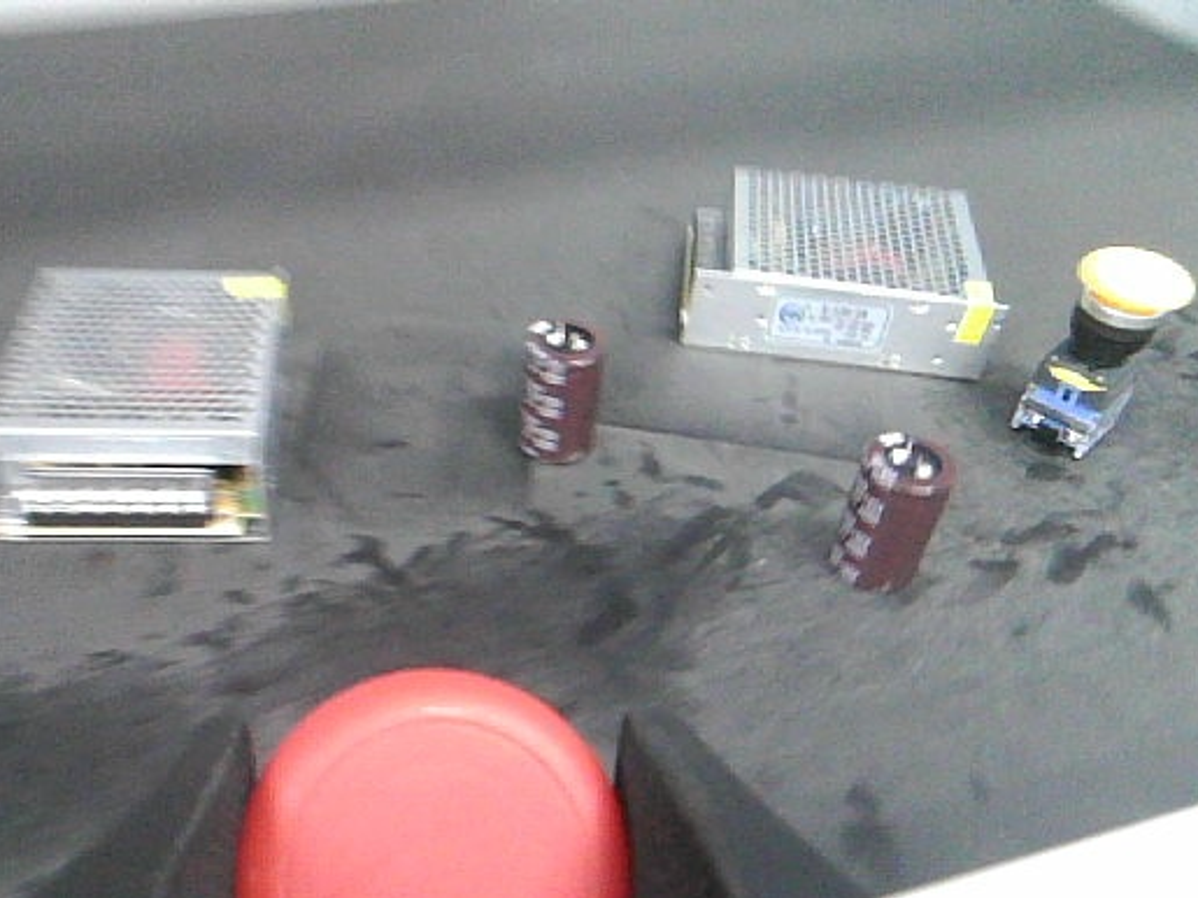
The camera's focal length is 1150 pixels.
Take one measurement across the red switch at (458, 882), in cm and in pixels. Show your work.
Real size ~ 3.4 cm
Endpoints: (236, 882), (629, 882)
Size in pixels = 629 - 236 = 393 px
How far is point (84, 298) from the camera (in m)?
0.478
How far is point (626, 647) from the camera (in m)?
0.391
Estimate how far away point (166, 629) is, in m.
0.395
